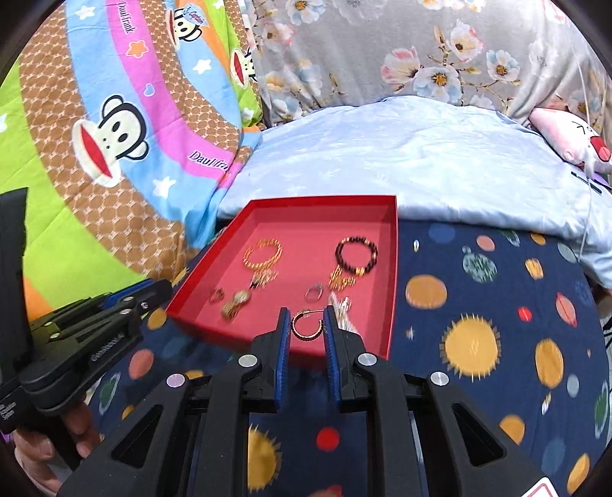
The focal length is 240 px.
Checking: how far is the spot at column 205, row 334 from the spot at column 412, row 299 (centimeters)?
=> distance from the spot at column 205, row 334 to the spot at column 412, row 299 is roughly 23.0 cm
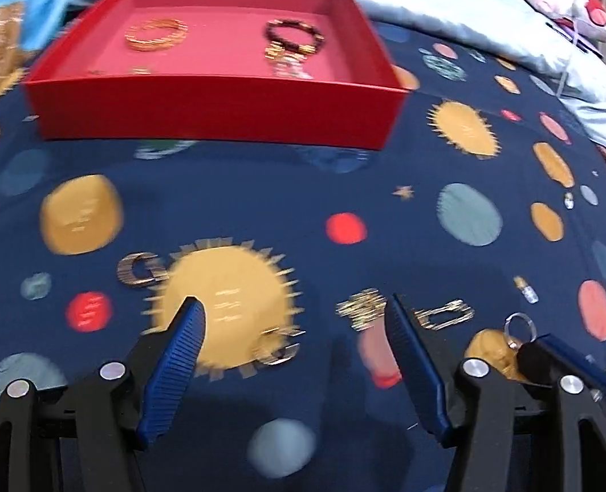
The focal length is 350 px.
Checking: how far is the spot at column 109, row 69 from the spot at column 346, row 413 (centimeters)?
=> distance from the spot at column 109, row 69 to the spot at column 346, row 413 is roughly 30.1 cm
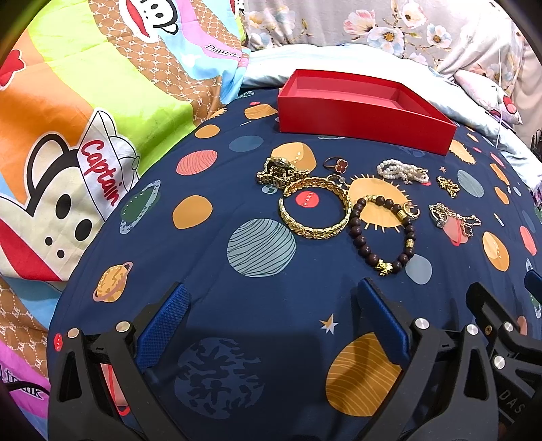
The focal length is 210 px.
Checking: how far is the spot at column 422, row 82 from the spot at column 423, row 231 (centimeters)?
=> distance from the spot at column 422, row 82 to the spot at column 423, row 231 is roughly 77.2 cm
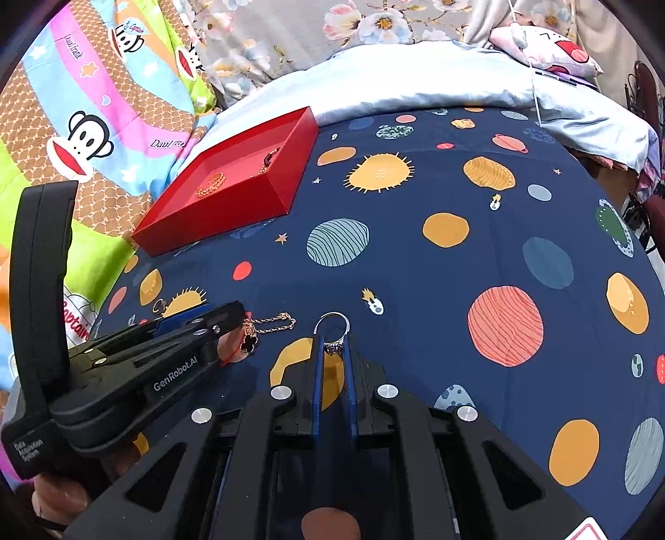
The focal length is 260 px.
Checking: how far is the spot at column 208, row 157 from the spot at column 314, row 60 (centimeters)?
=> distance from the spot at column 208, row 157 to the spot at column 314, row 60 is roughly 86.5 cm
